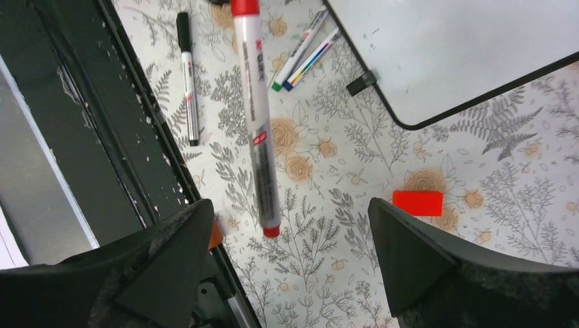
farther item, the spot at pixel (5,199) vs the whiteboard located at (464,55): the spot at pixel (5,199)
range the marker located at (258,123) to the whiteboard located at (464,55): 20 cm
depth at the marker located at (258,123): 12 cm
Euclidean the spot at pixel (5,199)–the spot at pixel (251,266): 30 cm
3D distance between the spot at pixel (521,165) and the spot at pixel (39,216): 55 cm
the spot at pixel (147,80) distance from lens: 33 cm
distance from camera to the spot at pixel (84,316): 6 cm
the spot at pixel (521,165) distance from lens: 32 cm
